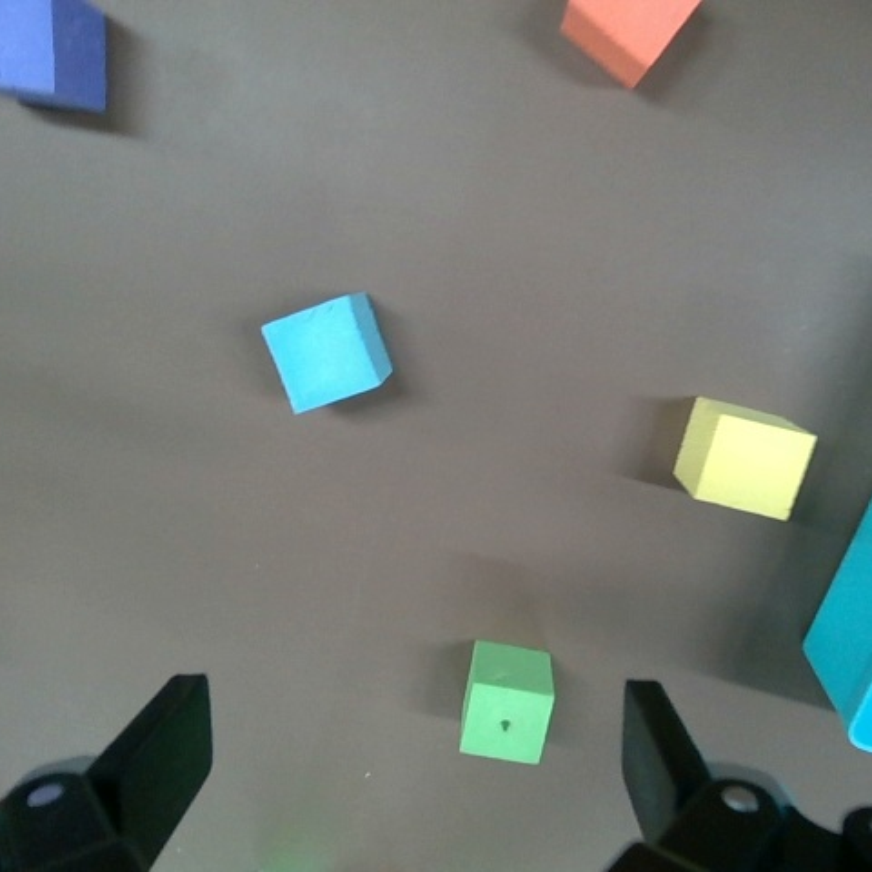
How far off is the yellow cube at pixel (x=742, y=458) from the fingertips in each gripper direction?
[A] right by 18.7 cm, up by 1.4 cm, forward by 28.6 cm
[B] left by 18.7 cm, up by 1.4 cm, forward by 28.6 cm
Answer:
A
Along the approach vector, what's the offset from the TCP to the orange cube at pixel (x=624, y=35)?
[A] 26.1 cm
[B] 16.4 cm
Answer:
A
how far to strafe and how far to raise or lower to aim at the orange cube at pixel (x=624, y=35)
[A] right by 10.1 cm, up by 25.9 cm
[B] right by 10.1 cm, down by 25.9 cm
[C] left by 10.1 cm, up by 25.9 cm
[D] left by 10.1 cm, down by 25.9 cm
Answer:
A
